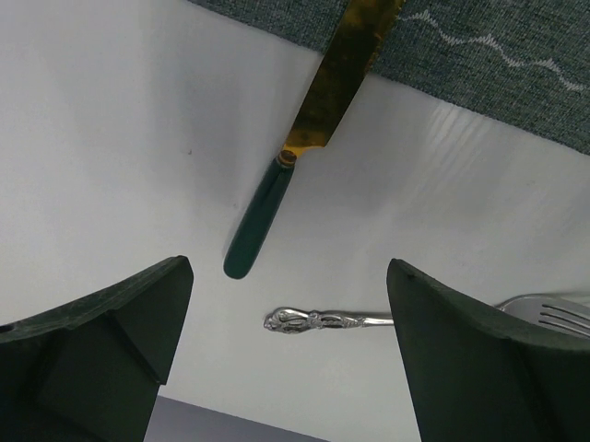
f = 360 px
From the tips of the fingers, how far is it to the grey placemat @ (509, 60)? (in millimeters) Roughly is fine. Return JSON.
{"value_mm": 107}
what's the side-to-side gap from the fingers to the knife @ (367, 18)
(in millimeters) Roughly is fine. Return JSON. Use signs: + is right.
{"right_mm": 26}
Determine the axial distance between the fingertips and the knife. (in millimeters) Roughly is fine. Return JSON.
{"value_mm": 41}
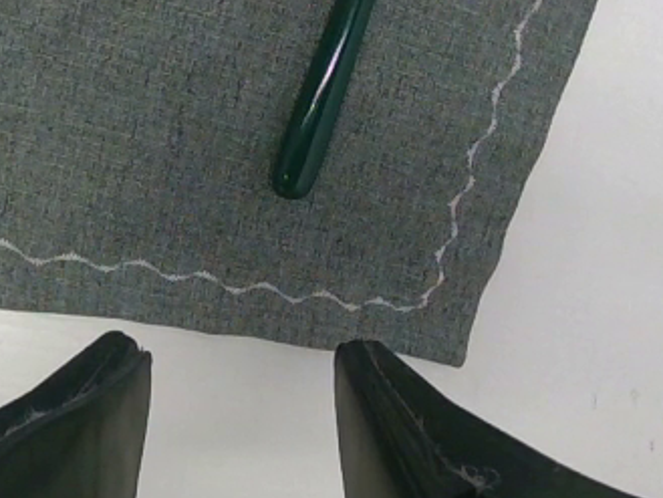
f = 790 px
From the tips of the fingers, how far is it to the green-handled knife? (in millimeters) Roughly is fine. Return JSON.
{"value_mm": 143}
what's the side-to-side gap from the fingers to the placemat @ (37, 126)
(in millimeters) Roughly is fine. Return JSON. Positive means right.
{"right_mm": -66}
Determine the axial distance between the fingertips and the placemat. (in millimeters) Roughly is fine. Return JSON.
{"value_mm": 109}
